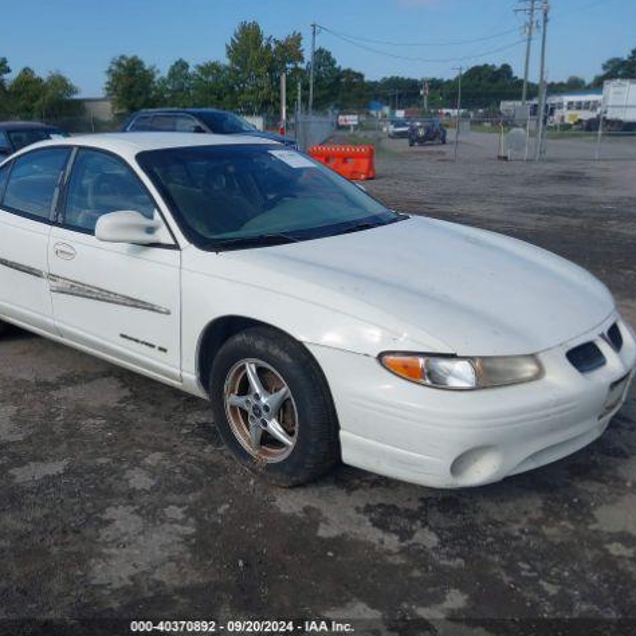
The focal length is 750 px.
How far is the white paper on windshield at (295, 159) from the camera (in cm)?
451.2
